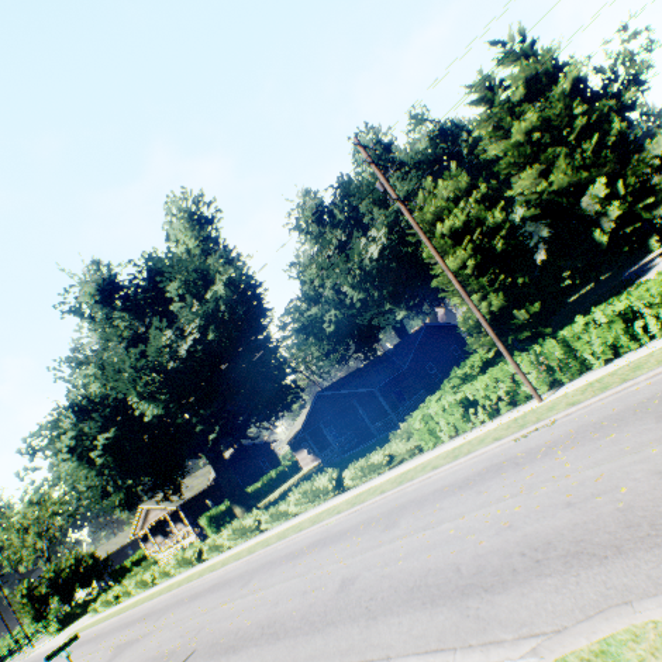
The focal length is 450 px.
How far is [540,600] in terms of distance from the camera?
20.6ft

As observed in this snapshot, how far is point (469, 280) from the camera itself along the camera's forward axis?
2777 cm

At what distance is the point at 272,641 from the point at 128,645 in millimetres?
14412

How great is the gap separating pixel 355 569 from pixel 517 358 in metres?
9.95

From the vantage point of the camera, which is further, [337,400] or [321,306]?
[321,306]

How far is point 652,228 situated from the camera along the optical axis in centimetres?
4523

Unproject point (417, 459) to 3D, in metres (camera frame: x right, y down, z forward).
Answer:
(3.78, 5.69, 19.37)

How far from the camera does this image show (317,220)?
166ft

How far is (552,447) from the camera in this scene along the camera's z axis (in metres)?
11.6

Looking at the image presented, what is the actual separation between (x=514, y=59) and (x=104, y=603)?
62.9 metres

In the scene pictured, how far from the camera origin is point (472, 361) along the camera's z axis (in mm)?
26344

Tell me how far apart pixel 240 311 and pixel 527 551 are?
25.4 metres

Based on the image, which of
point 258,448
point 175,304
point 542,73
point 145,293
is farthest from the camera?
point 258,448

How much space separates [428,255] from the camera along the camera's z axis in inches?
1155

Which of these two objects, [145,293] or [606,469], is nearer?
[606,469]

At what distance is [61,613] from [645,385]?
3165 inches

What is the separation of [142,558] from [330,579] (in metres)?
57.9

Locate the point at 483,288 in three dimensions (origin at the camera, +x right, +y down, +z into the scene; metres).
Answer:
(9.39, -2.54, 27.97)

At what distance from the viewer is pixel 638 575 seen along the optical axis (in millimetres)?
5641

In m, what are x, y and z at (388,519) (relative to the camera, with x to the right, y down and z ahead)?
(1.86, 6.18, 14.34)

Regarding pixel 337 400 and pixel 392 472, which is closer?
pixel 392 472

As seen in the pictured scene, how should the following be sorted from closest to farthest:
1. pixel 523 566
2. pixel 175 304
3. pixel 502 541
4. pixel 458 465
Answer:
pixel 523 566
pixel 502 541
pixel 458 465
pixel 175 304

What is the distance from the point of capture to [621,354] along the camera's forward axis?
15169mm
